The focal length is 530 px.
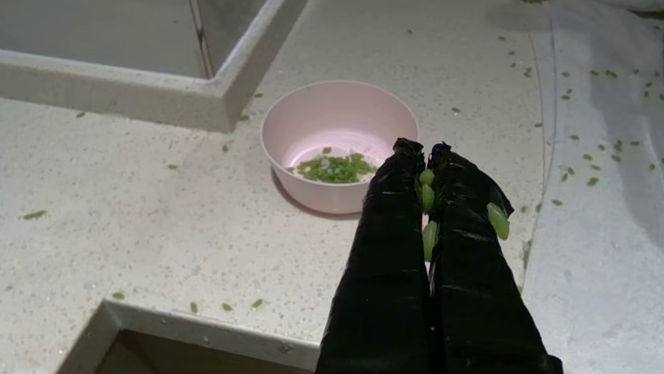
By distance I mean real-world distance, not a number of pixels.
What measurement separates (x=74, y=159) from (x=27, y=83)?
94 millimetres

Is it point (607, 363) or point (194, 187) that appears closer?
point (607, 363)

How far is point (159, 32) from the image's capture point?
420mm

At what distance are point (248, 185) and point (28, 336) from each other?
17.6 cm

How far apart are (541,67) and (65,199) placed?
0.444 m

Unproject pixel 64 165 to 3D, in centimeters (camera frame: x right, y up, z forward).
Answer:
(-21.3, 1.6, 43.8)

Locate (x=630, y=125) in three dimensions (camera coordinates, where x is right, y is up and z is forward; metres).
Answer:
(0.267, 0.055, 0.453)

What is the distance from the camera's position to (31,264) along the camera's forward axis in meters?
0.372

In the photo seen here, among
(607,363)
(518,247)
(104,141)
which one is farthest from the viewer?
(104,141)

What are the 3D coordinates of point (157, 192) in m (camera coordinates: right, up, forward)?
(-0.133, -0.005, 0.416)

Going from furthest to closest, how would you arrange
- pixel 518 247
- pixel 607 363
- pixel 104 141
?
pixel 104 141 > pixel 518 247 > pixel 607 363

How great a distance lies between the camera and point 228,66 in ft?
1.507

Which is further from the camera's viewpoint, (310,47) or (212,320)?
(310,47)

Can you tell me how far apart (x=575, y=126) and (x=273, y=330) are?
31.5 centimetres

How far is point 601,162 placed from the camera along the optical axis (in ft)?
1.387

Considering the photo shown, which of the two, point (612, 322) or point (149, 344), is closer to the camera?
point (612, 322)

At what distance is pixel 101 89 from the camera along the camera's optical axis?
0.459 meters

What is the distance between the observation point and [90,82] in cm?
45.7

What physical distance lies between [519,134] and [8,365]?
16.20 inches

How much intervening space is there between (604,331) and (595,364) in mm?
26

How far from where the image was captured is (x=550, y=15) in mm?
585

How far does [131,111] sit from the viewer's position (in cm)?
46.7

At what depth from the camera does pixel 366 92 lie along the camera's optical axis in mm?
432
